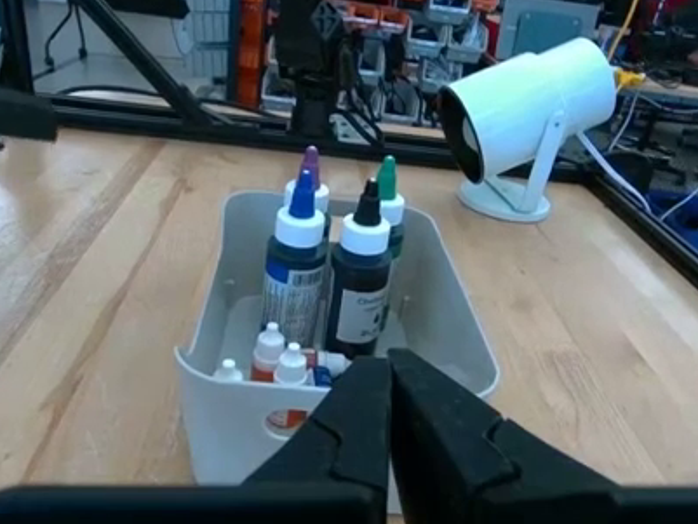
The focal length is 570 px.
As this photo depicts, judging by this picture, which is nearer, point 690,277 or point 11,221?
point 11,221

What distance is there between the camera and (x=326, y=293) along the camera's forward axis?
0.36 meters

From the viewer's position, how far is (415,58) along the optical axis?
222.1 centimetres

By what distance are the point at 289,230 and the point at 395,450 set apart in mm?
233

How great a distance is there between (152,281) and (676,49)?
2.73 m

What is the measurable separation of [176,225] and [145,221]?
2.8cm

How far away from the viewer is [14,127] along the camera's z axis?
0.861 feet

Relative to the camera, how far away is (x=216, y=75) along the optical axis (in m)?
2.63

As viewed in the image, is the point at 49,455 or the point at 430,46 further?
the point at 430,46

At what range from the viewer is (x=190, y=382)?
0.740ft

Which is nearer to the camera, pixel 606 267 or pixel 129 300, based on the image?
pixel 129 300

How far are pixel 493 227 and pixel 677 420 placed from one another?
27.3cm

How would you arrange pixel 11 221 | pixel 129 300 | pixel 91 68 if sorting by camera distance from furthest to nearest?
pixel 91 68 → pixel 11 221 → pixel 129 300

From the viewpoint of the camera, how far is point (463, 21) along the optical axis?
2.13 meters

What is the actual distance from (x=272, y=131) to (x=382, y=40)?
163.0cm

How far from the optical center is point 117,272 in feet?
1.37

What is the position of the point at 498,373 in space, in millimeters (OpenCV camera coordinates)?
(63, 47, 242)

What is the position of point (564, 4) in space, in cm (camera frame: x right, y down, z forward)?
(79.5, -95.2, 212.1)

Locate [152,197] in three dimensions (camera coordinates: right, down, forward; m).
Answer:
(-0.191, -0.062, 0.542)

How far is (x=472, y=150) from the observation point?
1.987 ft

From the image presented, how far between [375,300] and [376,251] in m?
0.03

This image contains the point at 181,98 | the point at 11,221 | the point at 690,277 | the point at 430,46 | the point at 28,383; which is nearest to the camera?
the point at 28,383

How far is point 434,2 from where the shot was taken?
2110 millimetres
